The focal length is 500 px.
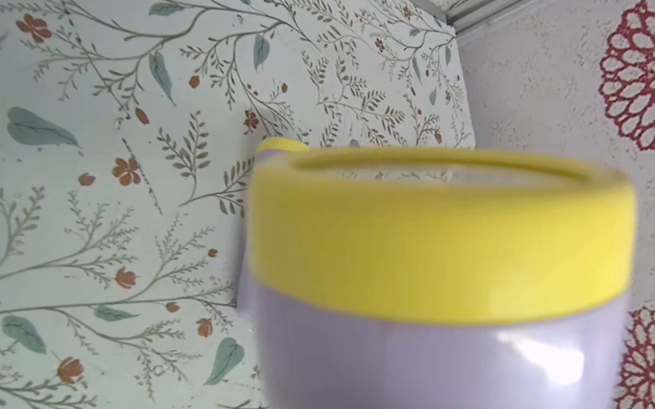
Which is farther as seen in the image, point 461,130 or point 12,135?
point 461,130

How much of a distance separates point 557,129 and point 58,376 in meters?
0.615

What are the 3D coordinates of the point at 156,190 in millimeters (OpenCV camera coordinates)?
(-97, -6, 330)

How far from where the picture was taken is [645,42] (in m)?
0.581

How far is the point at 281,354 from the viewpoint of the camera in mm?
65

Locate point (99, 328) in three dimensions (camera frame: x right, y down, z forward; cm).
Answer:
(-11.5, 6.3, 29.0)

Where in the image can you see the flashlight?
(439, 364)

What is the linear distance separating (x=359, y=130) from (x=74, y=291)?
0.269m

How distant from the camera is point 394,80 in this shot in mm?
536

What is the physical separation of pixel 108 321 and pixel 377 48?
357mm

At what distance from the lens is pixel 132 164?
32.4cm

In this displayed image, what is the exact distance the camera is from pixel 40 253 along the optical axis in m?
0.282

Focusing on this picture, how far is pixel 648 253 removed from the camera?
0.573 metres

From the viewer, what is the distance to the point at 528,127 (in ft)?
2.221

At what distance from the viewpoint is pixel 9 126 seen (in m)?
0.288

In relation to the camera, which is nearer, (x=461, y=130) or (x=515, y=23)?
(x=461, y=130)

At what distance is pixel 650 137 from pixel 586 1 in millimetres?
193

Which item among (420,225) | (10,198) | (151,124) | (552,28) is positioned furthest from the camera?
(552,28)
